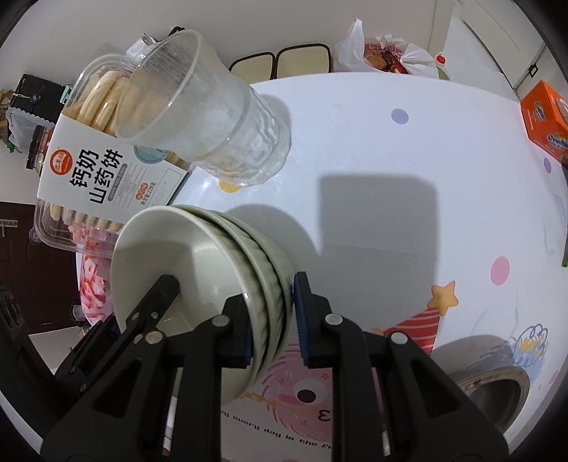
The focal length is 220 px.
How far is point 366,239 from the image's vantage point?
14.9cm

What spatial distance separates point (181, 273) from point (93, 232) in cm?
20.9

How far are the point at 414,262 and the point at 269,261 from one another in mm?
110

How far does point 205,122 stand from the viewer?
0.328 ft

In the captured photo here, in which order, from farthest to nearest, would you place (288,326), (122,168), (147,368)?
(122,168) → (288,326) → (147,368)

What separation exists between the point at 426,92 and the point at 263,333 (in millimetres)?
215

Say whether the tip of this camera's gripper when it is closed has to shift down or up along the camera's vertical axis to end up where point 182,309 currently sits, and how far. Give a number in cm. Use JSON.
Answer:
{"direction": "down", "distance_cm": 2.8}

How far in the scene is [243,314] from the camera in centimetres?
8.2

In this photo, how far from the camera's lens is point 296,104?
0.569ft

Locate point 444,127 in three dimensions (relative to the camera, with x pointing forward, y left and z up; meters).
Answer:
(0.125, -0.138, 0.078)

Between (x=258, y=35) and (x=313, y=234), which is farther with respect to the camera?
(x=258, y=35)

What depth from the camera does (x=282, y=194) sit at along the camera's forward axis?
0.175 meters

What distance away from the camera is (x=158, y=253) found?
135 mm

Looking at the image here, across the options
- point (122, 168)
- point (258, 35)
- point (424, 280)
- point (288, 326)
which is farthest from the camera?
point (258, 35)

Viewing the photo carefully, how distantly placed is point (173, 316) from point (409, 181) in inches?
7.95

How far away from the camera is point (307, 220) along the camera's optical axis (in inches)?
6.54

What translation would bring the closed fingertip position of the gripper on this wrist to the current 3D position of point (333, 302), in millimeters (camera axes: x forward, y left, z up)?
(26, -44, -24)

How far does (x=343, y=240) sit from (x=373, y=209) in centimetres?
3.3

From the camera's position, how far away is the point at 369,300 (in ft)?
0.476

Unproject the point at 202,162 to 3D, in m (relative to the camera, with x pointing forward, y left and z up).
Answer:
(0.134, 0.047, 0.040)

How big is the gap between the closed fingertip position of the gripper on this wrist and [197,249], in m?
0.058

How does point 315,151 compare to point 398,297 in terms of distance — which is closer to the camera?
point 398,297

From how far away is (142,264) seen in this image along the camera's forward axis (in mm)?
129

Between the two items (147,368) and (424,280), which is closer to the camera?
(147,368)

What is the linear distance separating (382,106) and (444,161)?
6.7 cm

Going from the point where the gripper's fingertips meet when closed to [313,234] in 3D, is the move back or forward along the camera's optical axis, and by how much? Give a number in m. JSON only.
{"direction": "forward", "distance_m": 0.035}

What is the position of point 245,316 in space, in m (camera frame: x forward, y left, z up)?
(0.081, 0.012, -0.037)
